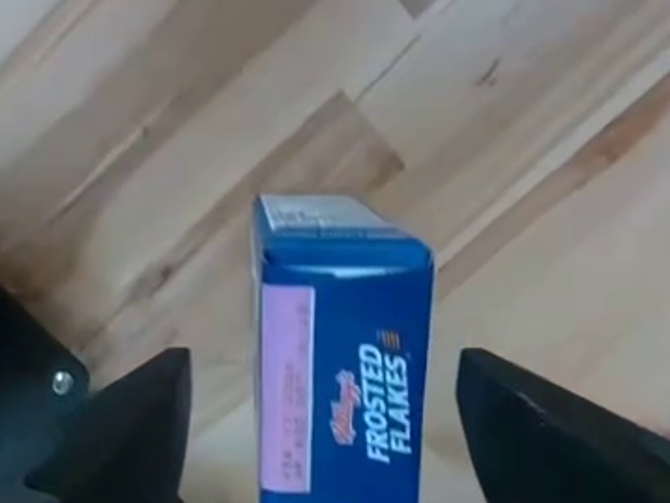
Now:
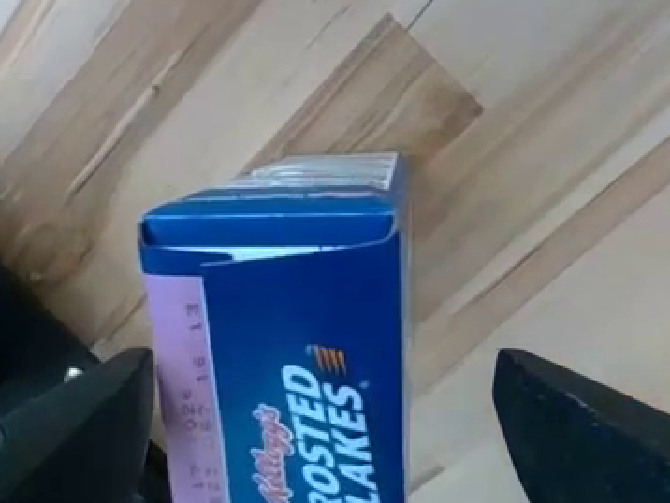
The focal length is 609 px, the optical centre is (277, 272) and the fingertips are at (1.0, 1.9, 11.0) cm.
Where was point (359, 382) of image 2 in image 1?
[405, 353]
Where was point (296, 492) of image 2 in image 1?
[358, 431]
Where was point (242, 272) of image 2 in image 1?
[341, 285]
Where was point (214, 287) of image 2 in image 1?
[321, 294]
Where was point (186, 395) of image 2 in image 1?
[289, 368]
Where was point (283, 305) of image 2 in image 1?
[364, 306]
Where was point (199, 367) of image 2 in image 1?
[301, 348]
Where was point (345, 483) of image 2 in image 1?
[390, 422]
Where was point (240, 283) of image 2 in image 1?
[339, 292]
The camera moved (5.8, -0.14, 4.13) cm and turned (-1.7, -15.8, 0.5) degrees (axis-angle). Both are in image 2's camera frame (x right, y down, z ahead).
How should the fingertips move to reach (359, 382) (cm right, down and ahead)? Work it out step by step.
Match in image 1: (405, 353)
Lens distortion: small
Without the rotation = (405, 353) rotated by (1.7, 15.8, -0.5) degrees = (596, 340)
Parallax in x = 596 − 359 = 237 px
Pixels from centre = 596 − 277 = 319 px
Depth = (focal length × move right − pixels from centre × move ahead) / parallax = (609 × 5.8 − 319 × 4.13) / 237 = (3532.2 − 1317.47) / 237 = 2214.73 / 237 = 9.3 cm
Right of the camera = (x − centre x) × depth / focal length = (359 − 277) × 9.3 / 609 = 1.3 cm
Down from the camera = (y − centre y) × depth / focal length = (382 − 272) × 9.3 / 609 = 1.7 cm
From the fingertips = (right, down, depth) − fingertips = (1.3, 1.7, 9.3) − (1.0, 1.9, 11.0) = (0.3, -0.2, -1.7) cm
Between the fingers? yes
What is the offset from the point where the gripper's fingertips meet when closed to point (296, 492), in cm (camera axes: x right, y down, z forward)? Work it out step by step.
Match in image 1: (358, 431)
Lens distortion: small
Without the rotation = (358, 431) rotated by (1.7, 15.8, -0.5) degrees = (540, 422)
Parallax in x = 540 − 296 = 244 px
Pixels from centre = 540 − 277 = 263 px
Depth = (focal length × move right − pixels from centre × move ahead) / parallax = (609 × 5.8 − 263 × 4.13) / 244 = (3532.2 − 1086.19) / 244 = 2446.01 / 244 = 10.0 cm
Right of the camera = (x − centre x) × depth / focal length = (296 − 277) × 10.0 / 609 = 0.3 cm
Down from the camera = (y − centre y) × depth / focal length = (492 − 272) × 10.0 / 609 = 3.6 cm
From the fingertips = (right, down, depth) − fingertips = (0.3, 3.6, 10.0) − (1.0, 1.9, 11.0) = (-0.7, 1.7, -1.0) cm
Between the fingers? maybe
